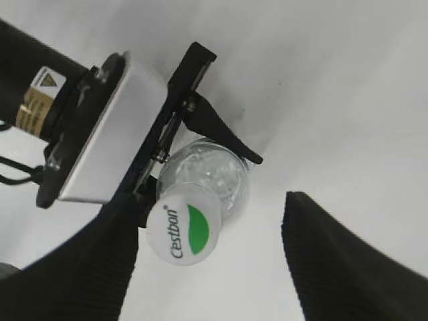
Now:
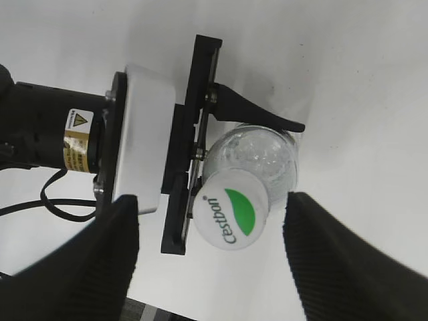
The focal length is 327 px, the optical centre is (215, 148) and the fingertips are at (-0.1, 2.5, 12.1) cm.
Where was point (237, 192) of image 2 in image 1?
[198, 211]
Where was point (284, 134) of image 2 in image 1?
[243, 161]
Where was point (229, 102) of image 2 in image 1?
[205, 116]
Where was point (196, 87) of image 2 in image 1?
[179, 91]
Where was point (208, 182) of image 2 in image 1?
[170, 191]
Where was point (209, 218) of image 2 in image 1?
[163, 228]
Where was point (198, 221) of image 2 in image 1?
[150, 227]
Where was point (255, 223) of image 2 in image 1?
[206, 245]
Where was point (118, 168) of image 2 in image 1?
[84, 150]
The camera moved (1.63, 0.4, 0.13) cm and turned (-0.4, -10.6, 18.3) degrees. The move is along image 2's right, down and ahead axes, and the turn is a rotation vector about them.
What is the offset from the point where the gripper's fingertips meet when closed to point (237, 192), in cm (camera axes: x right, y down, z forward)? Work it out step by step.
In image 1: (198, 211)
Lens distortion: small
With the camera's turn undone = (198, 211) rotated by (0.4, 10.6, -18.3) degrees = (278, 202)
Parallax in x = 278 − 237 = 41 px
Pixels from centre = 278 − 215 = 63 px
Depth = (focal length × move right − pixels from centre × move ahead) / parallax = (327 × 1.63 − 63 × 0.13) / 41 = (533.01 − 8.19) / 41 = 524.82 / 41 = 12.8 cm
Right of the camera = (x − centre x) × depth / focal length = (237 − 215) × 12.8 / 327 = 0.9 cm
Down from the camera = (y − centre y) × depth / focal length = (192 − 148) × 12.8 / 327 = 1.7 cm
From the fingertips = (right, down, depth) − fingertips = (0.9, 1.7, 12.8) − (-0.1, 2.5, 12.1) = (1.0, -0.8, 0.7) cm
Would the fingertips close on that exact spot? maybe
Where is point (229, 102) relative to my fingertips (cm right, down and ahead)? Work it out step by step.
In image 1: (205, 116)
Lens distortion: small
With the camera's turn undone = (205, 116) rotated by (0.4, 10.6, -18.3) degrees = (255, 109)
Parallax in x = 255 − 229 = 26 px
Pixels from centre = 255 − 215 = 40 px
Depth = (focal length × move right − pixels from centre × move ahead) / parallax = (327 × 1.63 − 40 × 0.13) / 26 = (533.01 − 5.2) / 26 = 527.81 / 26 = 20.3 cm
Right of the camera = (x − centre x) × depth / focal length = (229 − 215) × 20.3 / 327 = 0.9 cm
Down from the camera = (y − centre y) × depth / focal length = (102 − 148) × 20.3 / 327 = -2.9 cm
From the fingertips = (right, down, depth) − fingertips = (0.9, -2.9, 20.3) − (-0.1, 2.5, 12.1) = (1.0, -5.4, 8.2) cm
Would the fingertips close on that exact spot? no
